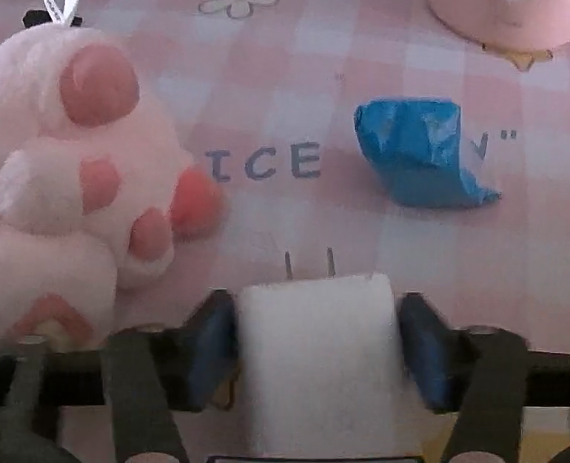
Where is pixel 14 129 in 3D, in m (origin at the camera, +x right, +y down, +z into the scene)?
(-0.069, -0.024, 0.126)

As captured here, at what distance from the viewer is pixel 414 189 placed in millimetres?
181

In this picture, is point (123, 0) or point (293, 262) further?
point (123, 0)

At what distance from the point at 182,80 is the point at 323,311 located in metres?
0.145

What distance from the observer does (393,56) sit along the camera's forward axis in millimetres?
236

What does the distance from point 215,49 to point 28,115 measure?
0.133m

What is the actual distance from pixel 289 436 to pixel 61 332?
0.064 m

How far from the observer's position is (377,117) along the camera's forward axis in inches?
6.64

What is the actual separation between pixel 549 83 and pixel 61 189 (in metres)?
0.207

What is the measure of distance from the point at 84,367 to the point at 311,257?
0.106m

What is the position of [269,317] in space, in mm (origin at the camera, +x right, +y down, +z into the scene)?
(-4, 20, 126)

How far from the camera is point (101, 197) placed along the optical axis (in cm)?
13.5

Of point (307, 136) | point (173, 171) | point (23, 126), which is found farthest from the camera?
point (307, 136)

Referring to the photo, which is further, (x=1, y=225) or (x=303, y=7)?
(x=303, y=7)

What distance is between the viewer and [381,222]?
0.190 metres

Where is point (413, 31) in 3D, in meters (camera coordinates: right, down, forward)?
(0.060, -0.094, 0.244)

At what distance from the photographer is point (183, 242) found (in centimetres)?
18.8

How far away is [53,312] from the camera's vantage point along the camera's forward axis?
0.432ft

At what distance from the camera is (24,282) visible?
126 mm

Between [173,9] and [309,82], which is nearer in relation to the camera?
[309,82]

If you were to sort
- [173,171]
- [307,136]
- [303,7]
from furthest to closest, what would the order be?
[303,7] > [307,136] > [173,171]

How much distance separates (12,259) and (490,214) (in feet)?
0.509

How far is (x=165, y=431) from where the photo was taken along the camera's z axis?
0.222 feet
